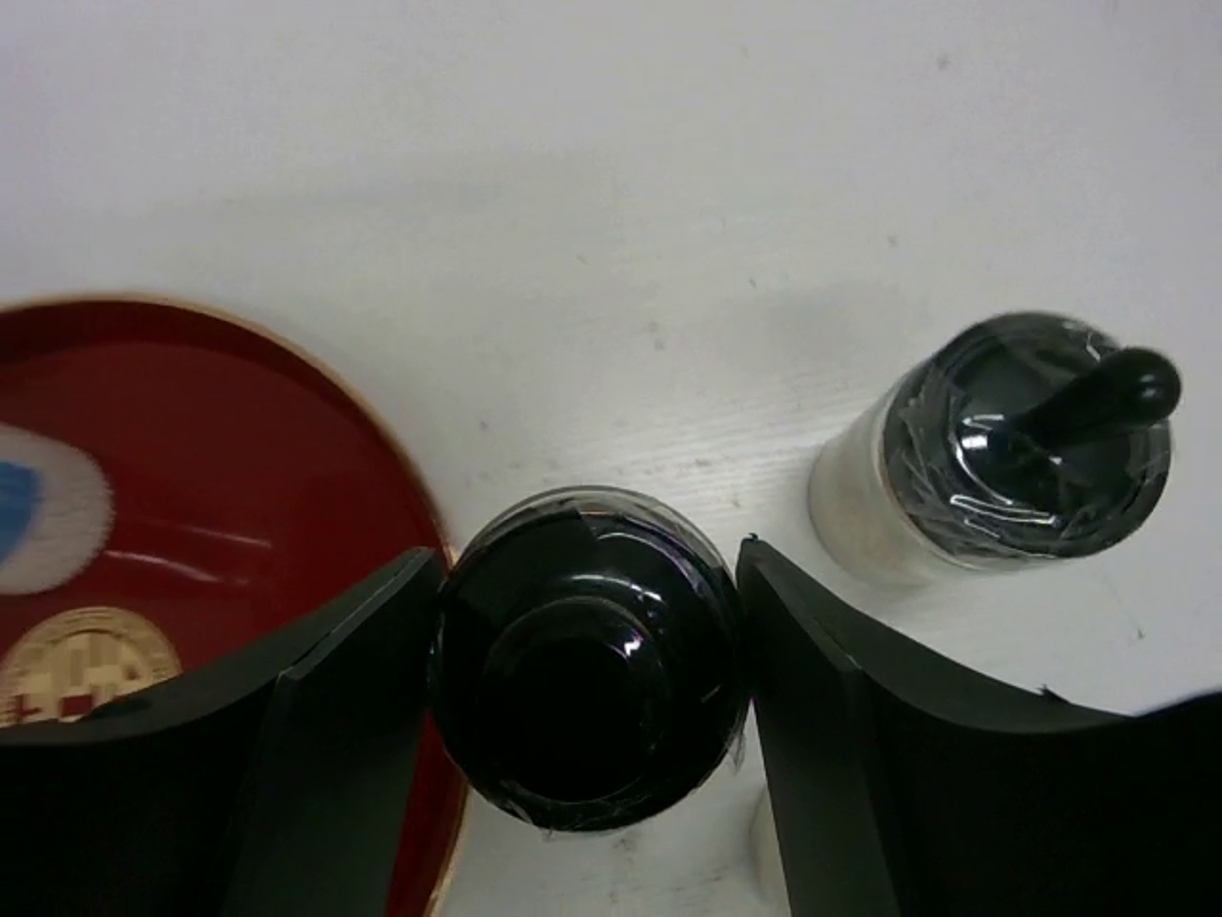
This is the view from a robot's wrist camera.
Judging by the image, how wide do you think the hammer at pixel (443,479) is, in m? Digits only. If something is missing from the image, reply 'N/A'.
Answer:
N/A
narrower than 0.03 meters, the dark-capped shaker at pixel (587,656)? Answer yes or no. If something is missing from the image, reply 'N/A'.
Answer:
no
